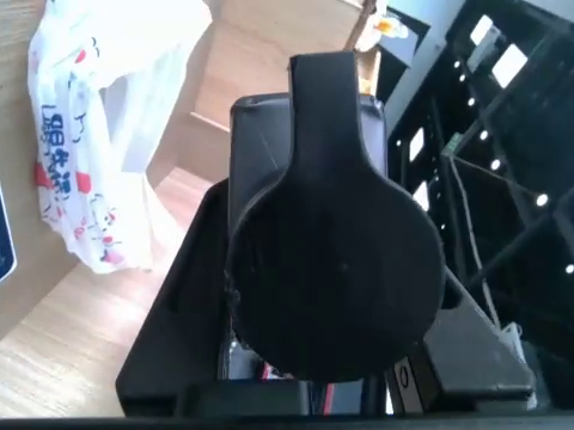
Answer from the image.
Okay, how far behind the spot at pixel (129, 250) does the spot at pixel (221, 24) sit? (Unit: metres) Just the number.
0.277

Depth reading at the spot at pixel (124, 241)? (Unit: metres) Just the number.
0.445

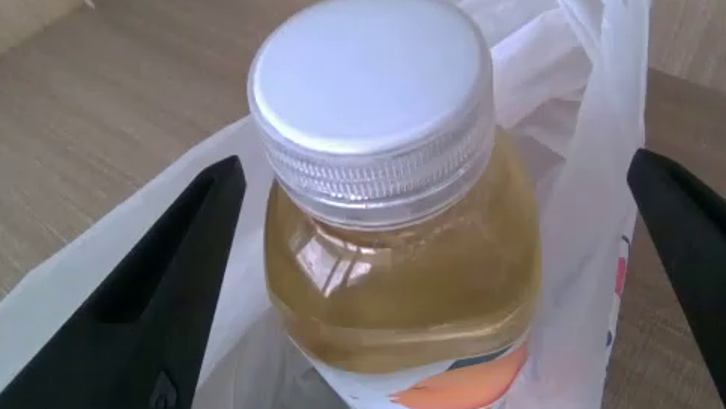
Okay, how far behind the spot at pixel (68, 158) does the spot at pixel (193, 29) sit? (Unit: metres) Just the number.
0.068

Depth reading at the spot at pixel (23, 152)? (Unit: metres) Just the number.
0.349

